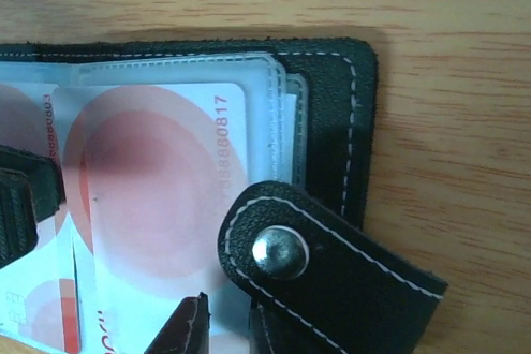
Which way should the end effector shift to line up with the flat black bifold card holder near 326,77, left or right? right
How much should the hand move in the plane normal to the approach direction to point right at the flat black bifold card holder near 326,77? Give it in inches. right 0.7, then up 2.1
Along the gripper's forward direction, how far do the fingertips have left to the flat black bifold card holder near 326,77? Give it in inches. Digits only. 0.3
